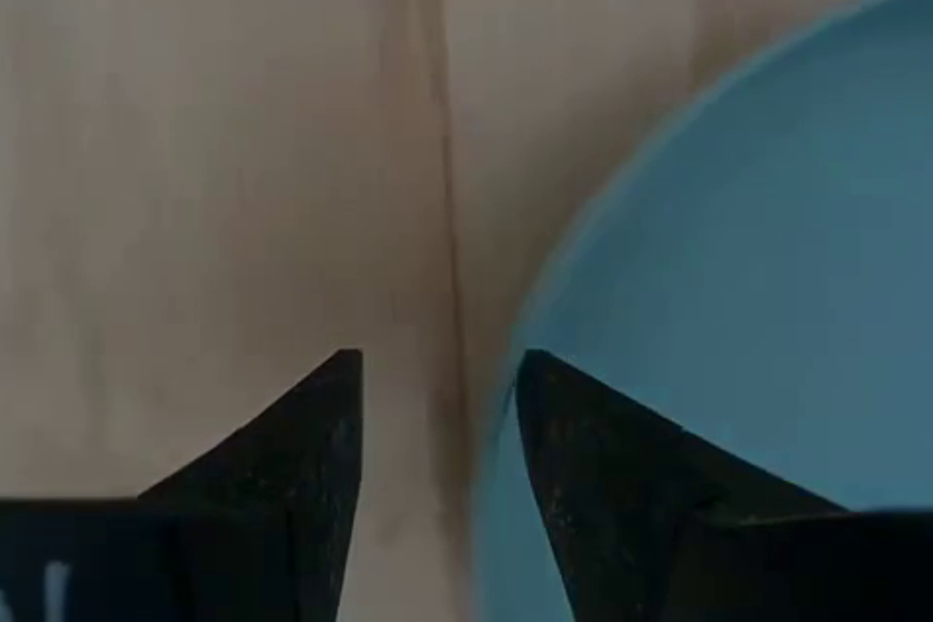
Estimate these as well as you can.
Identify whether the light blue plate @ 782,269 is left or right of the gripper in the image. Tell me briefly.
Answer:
Measured against the claw, the light blue plate @ 782,269 lies right.
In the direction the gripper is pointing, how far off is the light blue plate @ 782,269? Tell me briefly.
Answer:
The approach depth from the fingertips to the light blue plate @ 782,269 is about 0.9 in.
